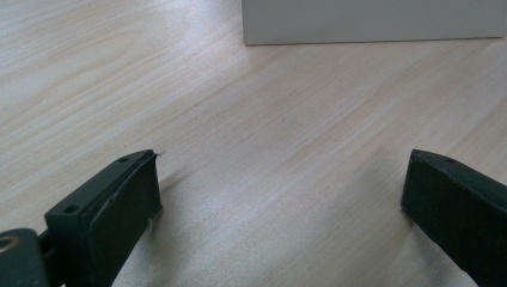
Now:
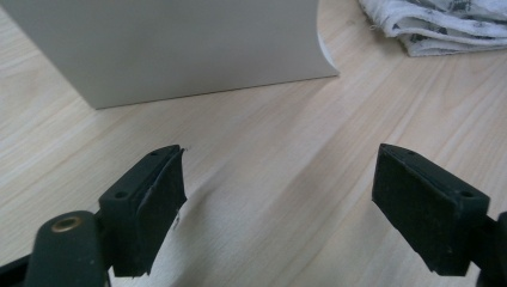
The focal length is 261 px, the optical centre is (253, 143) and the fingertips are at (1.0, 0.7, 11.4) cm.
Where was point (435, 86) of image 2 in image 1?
out of view
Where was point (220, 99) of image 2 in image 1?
[371, 51]
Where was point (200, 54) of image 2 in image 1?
out of view
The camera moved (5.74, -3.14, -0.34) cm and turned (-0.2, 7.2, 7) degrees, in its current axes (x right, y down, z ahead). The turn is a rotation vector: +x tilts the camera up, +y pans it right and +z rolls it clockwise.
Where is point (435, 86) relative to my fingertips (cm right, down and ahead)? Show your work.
Match in image 1: out of view, so can't triangulate
Estimated depth ≈ 15.6 cm
Right of the camera ≈ 11.0 cm
Down from the camera ≈ -3.5 cm
From the fingertips = (right, down, depth) - fingertips = (11.0, -3.5, 15.6) - (1.0, 0.7, 11.4) = (10.0, -4.2, 4.2) cm
Between the fingers? no
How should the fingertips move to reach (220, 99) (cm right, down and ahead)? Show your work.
Match in image 1: (371, 51)
Lens distortion: small
Corrected for the turn = (371, 51) rotated by (0.2, -7.2, -7) degrees = (322, 43)
Parallax in x = 322 - 220 = 102 px
Pixels from centre = 322 - 253 = 69 px
Depth = (focal length * move right - pixels from centre * move ahead) / parallax = (261 * 5.74 - 69 * (-0.34)) / 102 = (1498.14 - (-23.46)) / 102 = 1521.6 / 102 = 14.9 cm
Right of the camera = (x - centre x) * depth / focal length = (220 - 253) * 14.9 / 261 = -1.9 cm
Down from the camera = (y - centre y) * depth / focal length = (99 - 143) * 14.9 / 261 = -2.5 cm
From the fingertips = (right, down, depth) - fingertips = (-1.9, -2.5, 14.9) - (1.0, 0.7, 11.4) = (-2.9, -3.2, 3.5) cm
Between the fingers? no
